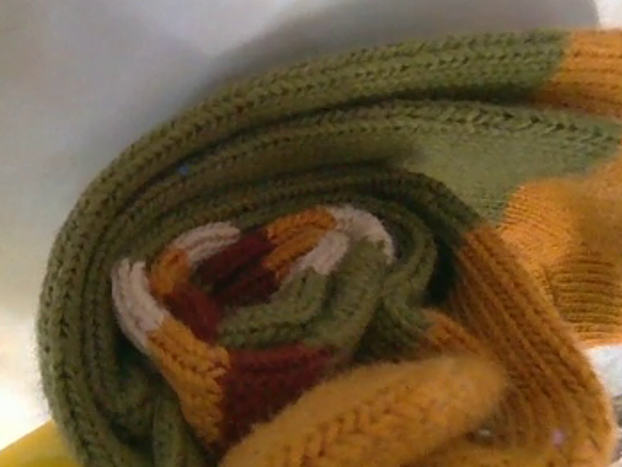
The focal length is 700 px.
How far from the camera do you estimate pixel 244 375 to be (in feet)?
0.240

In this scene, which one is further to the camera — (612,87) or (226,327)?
(612,87)

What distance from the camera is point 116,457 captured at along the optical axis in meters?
0.073

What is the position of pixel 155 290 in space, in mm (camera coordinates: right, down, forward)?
(-18, 6, 78)

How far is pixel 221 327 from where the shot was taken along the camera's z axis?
77 mm

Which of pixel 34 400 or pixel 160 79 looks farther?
pixel 34 400

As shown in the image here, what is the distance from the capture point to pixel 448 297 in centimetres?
8.7

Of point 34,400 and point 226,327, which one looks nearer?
point 226,327

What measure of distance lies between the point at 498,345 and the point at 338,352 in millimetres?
17

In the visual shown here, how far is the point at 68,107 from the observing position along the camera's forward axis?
72 mm

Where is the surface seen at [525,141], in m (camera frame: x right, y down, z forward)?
(0.026, -0.012, 0.091)

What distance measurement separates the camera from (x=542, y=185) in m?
0.102

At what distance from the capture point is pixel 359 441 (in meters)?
0.065

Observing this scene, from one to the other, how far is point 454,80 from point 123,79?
40 mm

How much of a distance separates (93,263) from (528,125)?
0.179 feet

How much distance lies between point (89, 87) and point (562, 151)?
6.0 cm

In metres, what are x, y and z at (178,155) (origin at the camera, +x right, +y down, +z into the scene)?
(-0.015, -0.009, 0.080)

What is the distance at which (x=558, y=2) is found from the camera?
0.350 ft

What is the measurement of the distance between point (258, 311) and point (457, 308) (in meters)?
0.024

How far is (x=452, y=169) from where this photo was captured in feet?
0.312

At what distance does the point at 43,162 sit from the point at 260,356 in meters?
0.032
